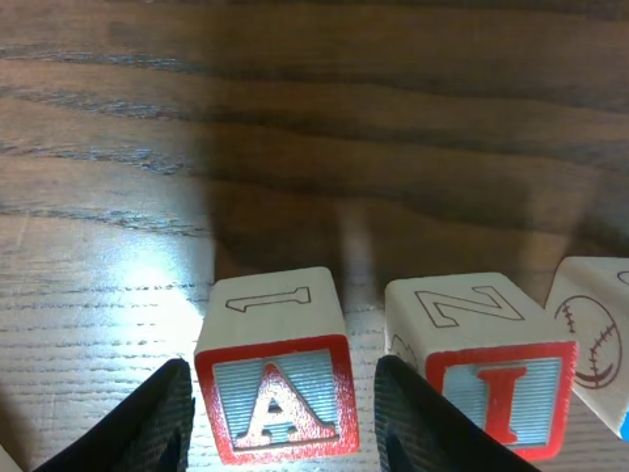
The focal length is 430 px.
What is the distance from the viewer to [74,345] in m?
0.11

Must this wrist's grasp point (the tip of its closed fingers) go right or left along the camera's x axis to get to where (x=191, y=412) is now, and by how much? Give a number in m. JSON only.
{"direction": "left", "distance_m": 0.020}

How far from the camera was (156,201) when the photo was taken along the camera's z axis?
3.83 inches

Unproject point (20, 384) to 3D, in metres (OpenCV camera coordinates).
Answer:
(-0.082, 0.041, 0.111)

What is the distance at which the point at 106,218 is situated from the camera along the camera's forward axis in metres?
0.10

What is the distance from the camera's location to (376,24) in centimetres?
8.9

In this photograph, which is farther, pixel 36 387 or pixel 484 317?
pixel 36 387

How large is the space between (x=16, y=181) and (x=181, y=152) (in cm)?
4.0

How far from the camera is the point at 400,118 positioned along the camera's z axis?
0.316ft

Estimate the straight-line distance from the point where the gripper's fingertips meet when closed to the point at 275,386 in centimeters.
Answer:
1.6

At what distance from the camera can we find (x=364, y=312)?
0.11m

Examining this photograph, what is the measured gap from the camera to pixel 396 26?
3.54 inches

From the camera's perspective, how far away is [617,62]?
0.318 feet

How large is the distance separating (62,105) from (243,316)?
0.199 feet

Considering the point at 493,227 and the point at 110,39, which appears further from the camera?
the point at 493,227

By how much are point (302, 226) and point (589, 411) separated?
0.10 meters

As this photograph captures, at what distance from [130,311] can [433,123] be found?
0.09 meters

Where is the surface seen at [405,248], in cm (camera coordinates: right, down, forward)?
(2.2, 0.3, 10.7)

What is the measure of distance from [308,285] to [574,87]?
7.3 cm

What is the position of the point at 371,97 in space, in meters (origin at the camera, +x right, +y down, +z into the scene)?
(0.012, -0.030, 0.094)

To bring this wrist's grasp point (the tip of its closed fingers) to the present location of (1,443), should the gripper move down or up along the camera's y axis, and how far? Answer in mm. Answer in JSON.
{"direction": "down", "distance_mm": 27}

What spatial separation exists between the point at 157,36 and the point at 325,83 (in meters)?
0.04

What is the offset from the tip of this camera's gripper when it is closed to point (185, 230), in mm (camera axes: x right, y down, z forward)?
(-23, -36, 6)

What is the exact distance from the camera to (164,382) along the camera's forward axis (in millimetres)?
80

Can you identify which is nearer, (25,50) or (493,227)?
(25,50)
